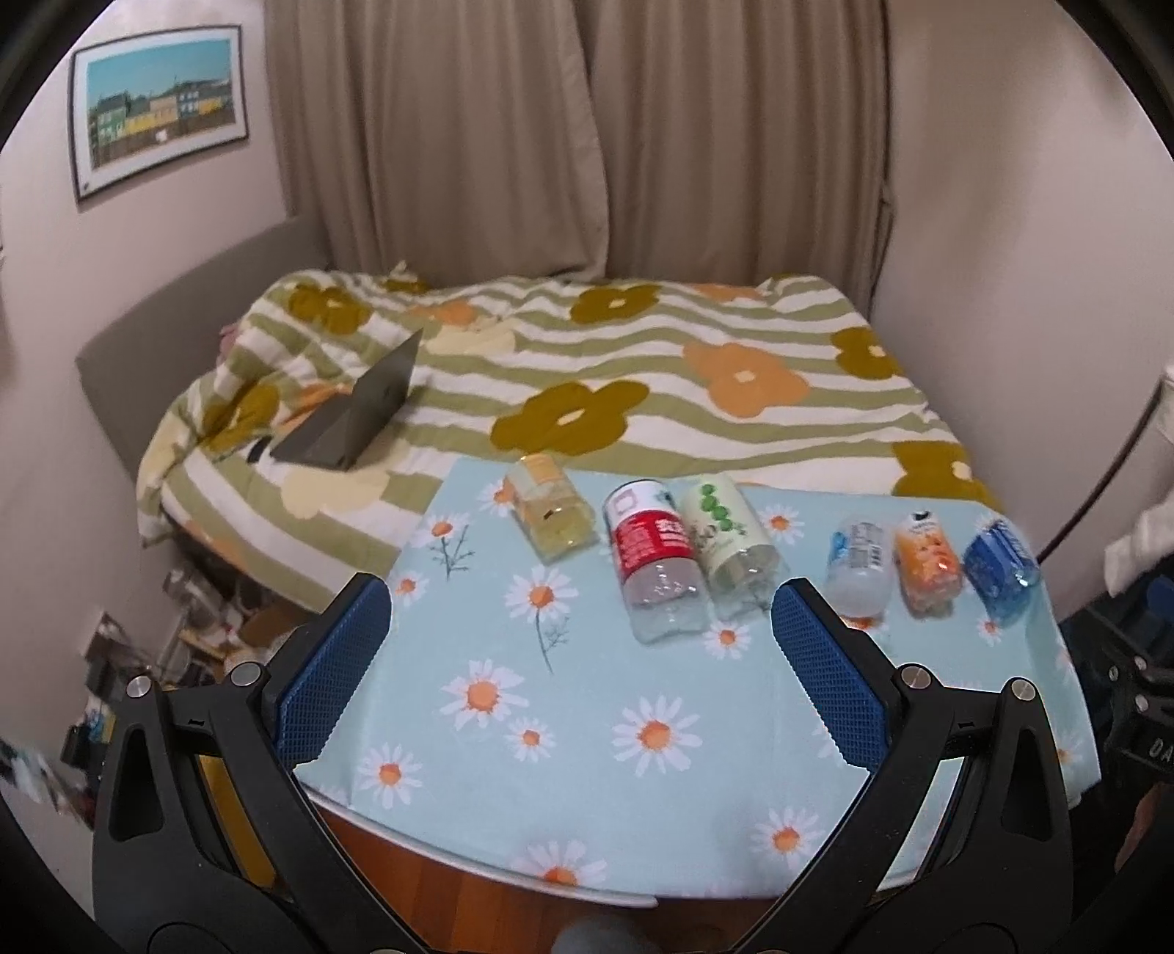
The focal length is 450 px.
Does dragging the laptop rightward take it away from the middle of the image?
no

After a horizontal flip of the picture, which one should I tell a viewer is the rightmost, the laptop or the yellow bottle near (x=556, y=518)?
the laptop

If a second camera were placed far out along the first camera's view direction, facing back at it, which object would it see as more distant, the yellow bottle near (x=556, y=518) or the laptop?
the yellow bottle

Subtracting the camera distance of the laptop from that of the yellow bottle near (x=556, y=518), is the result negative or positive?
negative

